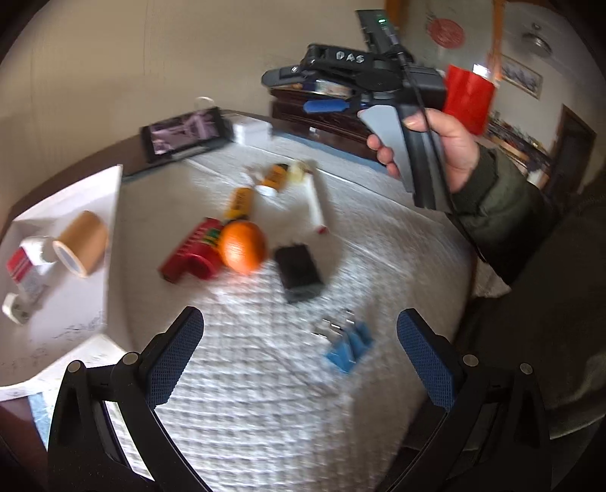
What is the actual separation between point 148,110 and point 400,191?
764 millimetres

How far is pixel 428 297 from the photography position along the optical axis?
181mm

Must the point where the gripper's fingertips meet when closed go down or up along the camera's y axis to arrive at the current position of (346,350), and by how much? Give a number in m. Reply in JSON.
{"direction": "down", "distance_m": 0.033}

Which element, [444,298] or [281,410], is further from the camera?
[444,298]

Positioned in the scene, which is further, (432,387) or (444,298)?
(444,298)

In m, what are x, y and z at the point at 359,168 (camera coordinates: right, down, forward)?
(0.101, -0.135, 0.373)

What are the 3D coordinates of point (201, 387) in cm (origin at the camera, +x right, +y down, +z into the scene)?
(-6.1, 8.7, 11.6)

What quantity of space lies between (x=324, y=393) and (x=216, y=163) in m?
0.355

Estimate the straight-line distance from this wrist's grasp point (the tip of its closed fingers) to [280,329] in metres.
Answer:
0.034

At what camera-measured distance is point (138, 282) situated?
16.7 centimetres

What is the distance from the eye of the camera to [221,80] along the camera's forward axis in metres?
0.662

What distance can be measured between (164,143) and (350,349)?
40.9cm

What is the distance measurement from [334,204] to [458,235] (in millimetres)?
172

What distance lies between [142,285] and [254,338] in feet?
0.359

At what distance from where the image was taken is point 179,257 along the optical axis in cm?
17.8

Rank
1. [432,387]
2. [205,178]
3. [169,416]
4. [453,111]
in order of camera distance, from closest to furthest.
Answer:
[432,387], [169,416], [205,178], [453,111]

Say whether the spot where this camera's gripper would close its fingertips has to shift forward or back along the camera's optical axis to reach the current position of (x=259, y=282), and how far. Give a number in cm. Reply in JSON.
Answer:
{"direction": "forward", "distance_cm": 5.1}

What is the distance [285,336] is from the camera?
150 millimetres

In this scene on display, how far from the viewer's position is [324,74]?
0.501 feet

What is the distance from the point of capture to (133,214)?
0.773 ft

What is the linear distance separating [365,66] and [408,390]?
9.20 inches

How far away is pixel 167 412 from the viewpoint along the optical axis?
9.8cm

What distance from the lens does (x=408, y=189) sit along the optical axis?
19.2 cm

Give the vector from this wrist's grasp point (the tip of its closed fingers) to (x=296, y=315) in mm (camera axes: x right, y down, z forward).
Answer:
(-2, 14, 32)

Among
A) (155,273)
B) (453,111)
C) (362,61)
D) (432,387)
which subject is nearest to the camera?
(432,387)

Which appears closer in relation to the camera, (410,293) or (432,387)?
(432,387)

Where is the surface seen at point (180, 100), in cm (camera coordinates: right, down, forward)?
(-40.8, -50.1, 59.9)
